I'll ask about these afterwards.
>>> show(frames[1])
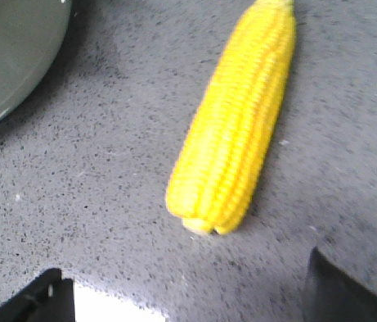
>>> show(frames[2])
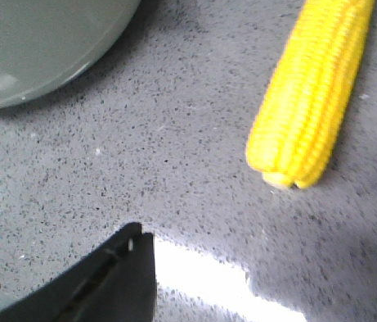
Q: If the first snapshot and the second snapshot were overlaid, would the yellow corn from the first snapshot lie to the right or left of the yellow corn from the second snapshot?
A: left
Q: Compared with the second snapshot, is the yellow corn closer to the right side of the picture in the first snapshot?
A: no
